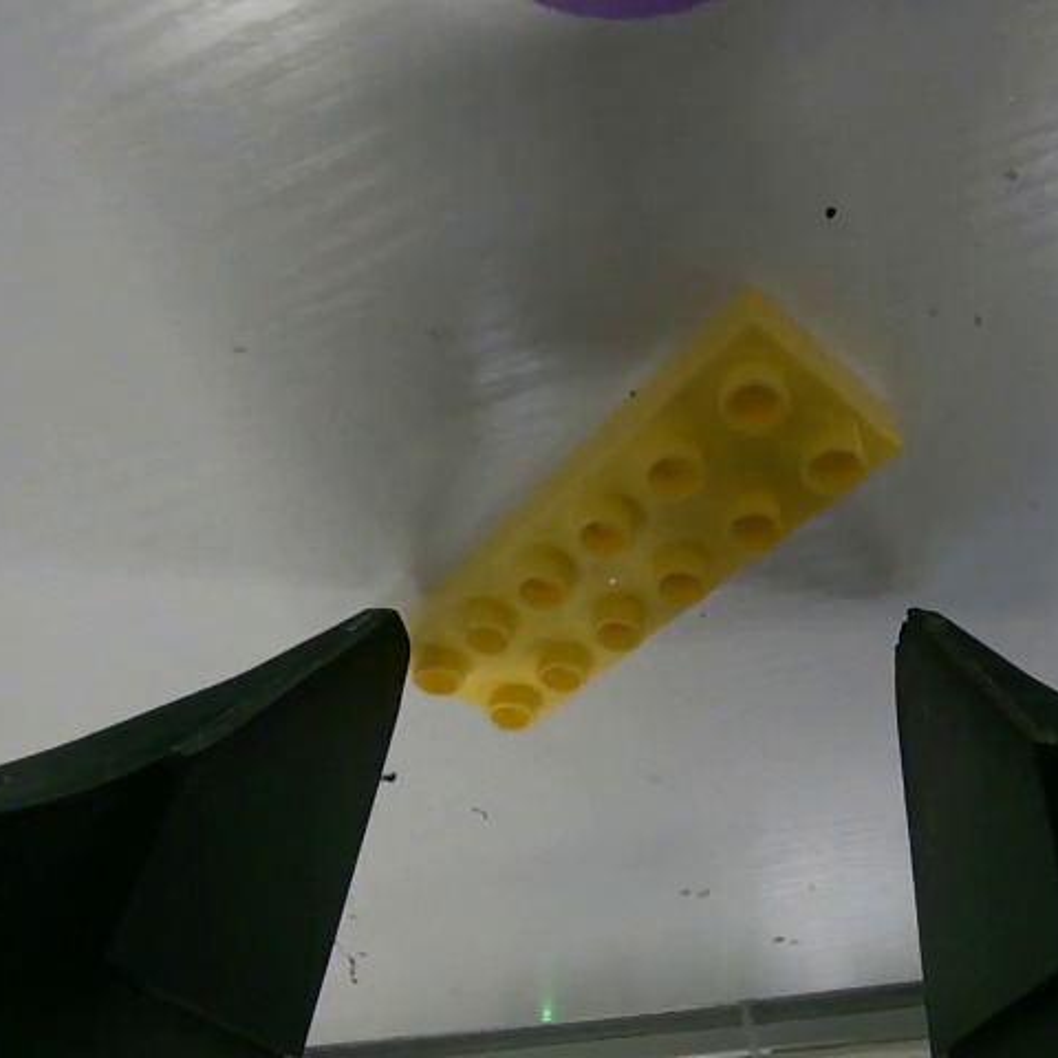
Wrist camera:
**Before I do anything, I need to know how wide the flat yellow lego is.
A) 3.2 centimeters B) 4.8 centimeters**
A)

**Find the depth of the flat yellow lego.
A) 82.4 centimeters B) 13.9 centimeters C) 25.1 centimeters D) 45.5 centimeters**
B)

